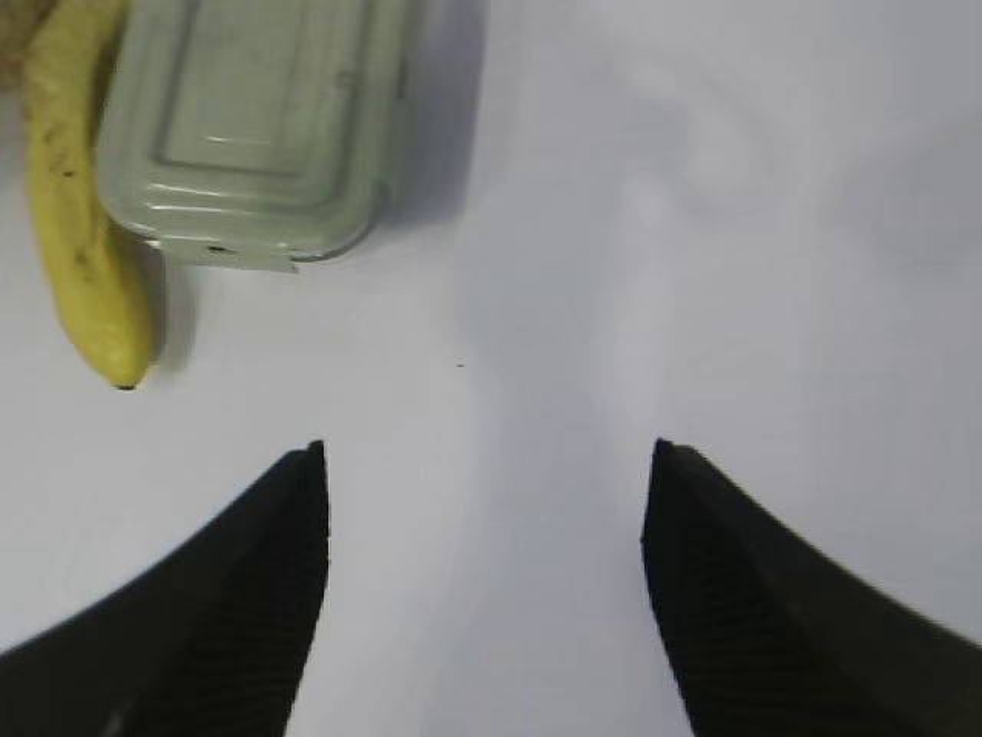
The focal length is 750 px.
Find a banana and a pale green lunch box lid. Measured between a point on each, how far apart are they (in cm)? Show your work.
Banana: at (89, 260), depth: about 28.2 cm
Pale green lunch box lid: at (253, 129), depth: about 27.3 cm
Offset across the image: about 7.9 cm
Depth offset = 28.2 - 27.3 = 0.9 cm
Straight-line distance = sqrt(offset across the image^2 + depth offset^2) = sqrt(7.9^2 + 0.9^2) = 8.0 cm
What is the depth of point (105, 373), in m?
0.290
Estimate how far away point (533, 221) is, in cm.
33.4
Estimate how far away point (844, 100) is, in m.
0.353
